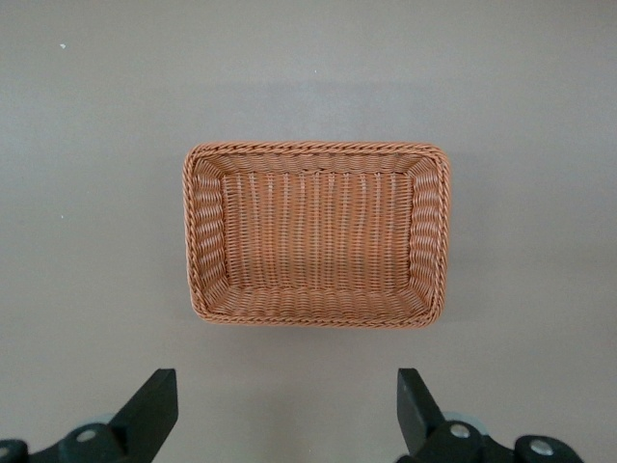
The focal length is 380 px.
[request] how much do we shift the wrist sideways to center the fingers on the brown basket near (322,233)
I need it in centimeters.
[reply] right: 2.6 cm
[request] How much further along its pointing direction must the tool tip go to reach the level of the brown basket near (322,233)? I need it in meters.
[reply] 0.389 m
